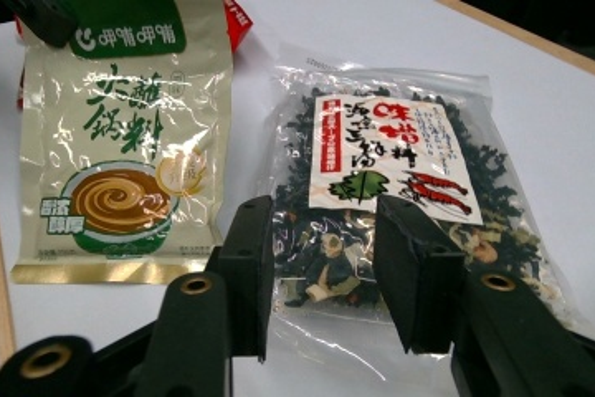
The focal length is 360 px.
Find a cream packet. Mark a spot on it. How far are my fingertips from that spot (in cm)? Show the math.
Where the fingertips would meet: pixel (322, 226), depth: about 11.2 cm
Cream packet: pixel (121, 141), depth: about 20.8 cm
Forward = object depth - fingertip depth = 20.8 - 11.2 = 9.6 cm
Right of the fingertips: about -10.9 cm
Down from the fingertips: about -4.2 cm
Straight-line distance = sqrt(forward^2 + right^2 + down^2) = sqrt(9.6^2 + (-10.9)^2 + (-4.2)^2) = 15.1 cm
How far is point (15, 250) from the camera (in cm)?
21.4
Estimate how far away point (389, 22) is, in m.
0.414
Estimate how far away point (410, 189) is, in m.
0.213
